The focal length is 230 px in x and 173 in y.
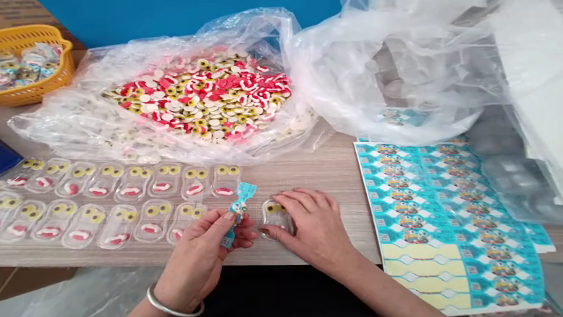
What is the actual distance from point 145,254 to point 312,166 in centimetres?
32.3

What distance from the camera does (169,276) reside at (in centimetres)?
24.8

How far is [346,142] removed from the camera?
0.448 metres

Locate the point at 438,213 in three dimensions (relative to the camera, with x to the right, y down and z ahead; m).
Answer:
(0.253, 0.115, 0.409)

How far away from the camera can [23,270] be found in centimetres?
81.3

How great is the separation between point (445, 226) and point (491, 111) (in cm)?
26.6

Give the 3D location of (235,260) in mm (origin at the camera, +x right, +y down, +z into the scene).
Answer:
(-71, 196, 353)

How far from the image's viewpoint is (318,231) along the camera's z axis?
1.031 ft

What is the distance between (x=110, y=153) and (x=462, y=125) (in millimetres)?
616

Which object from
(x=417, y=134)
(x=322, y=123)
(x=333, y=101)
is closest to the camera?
(x=333, y=101)

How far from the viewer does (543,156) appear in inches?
12.51

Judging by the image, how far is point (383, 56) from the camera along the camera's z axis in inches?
18.95

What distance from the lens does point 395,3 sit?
13.82 inches

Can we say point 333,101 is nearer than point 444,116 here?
Yes

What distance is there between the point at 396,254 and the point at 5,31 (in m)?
0.924

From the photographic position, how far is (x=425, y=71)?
41.2cm

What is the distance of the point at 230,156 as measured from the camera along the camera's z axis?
0.368 meters

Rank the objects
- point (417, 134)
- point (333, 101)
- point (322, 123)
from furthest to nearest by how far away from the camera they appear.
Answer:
point (322, 123)
point (417, 134)
point (333, 101)

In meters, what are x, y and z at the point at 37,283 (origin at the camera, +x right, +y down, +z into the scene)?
(-0.939, 0.631, 0.856)

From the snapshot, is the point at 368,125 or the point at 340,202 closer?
the point at 368,125

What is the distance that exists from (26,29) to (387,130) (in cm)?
76.5

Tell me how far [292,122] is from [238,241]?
0.263m

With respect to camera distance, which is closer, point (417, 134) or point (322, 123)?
point (417, 134)
